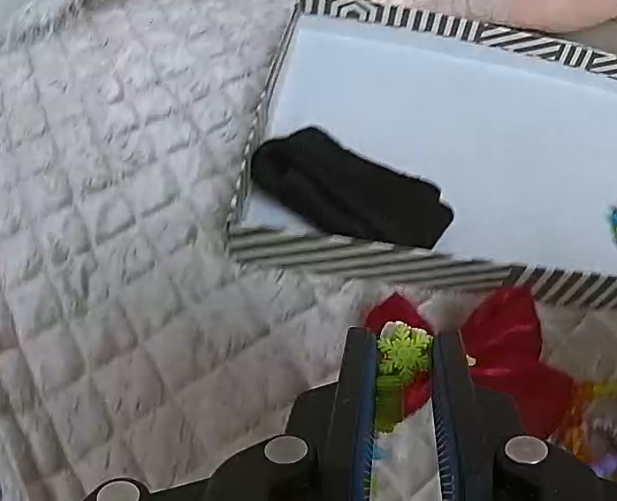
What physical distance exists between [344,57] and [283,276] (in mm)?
199

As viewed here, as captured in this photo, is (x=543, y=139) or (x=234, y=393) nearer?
(x=234, y=393)

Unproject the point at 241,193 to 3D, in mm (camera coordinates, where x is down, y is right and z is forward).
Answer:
(-30, -36, 290)

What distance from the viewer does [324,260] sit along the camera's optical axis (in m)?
0.283

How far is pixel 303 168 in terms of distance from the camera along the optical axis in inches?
11.53

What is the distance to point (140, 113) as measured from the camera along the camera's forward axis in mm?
366

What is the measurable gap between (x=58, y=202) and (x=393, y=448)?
0.241 meters

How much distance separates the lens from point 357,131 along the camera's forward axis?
0.359 metres

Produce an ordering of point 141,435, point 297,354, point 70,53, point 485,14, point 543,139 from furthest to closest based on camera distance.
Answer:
point 485,14 → point 70,53 → point 543,139 → point 297,354 → point 141,435

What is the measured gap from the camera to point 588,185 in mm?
347

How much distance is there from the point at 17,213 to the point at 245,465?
0.296 m

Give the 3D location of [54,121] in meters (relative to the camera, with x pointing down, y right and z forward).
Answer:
(-0.088, -0.186, 0.356)

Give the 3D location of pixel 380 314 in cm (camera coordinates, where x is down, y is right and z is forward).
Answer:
(3.0, 3.4, 25.8)

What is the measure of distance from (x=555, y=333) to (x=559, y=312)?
0.049 ft

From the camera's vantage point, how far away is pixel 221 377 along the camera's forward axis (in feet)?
0.854

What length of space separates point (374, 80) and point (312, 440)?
1.135ft

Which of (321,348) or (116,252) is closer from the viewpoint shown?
(321,348)

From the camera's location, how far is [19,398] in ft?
0.791

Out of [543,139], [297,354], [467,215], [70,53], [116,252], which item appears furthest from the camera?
[70,53]

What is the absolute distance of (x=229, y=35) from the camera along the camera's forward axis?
1.389 ft

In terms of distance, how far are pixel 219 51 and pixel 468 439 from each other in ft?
1.280

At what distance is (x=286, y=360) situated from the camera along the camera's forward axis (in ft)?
0.880

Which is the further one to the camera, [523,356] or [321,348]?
[321,348]
